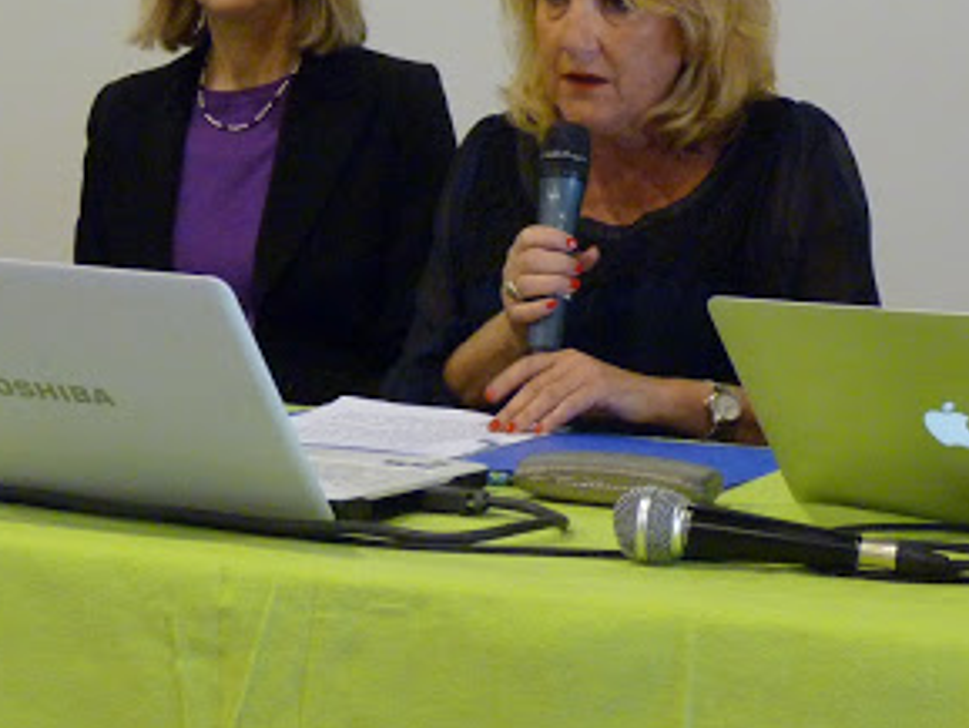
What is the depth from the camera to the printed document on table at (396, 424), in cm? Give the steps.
Opposite edges: (291, 418), (531, 441)
Real size across the line of sight ≈ 21.2 cm
Size in pixels = √((531 - 291)² + (441 - 418)²) = 241 px
Focal length ≈ 2530 px
Depth = focal length · real size / size in pixels = 2530 · 21.2 / 241 = 222.6 cm
